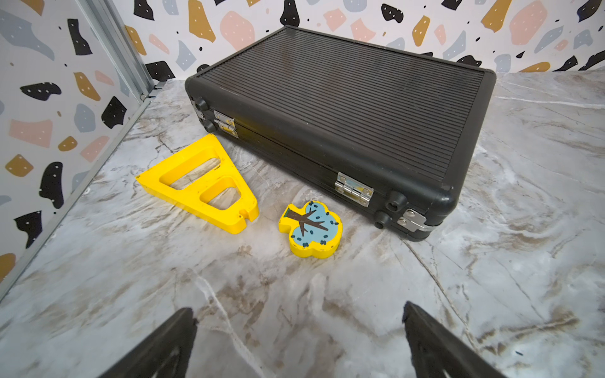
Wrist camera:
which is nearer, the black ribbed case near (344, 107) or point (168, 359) Point (168, 359).
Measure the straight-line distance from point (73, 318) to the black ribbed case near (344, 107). 27.8 centimeters.
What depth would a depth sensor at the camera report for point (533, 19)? 36.6 centimeters.
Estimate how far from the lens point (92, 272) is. 18.1 centimeters.
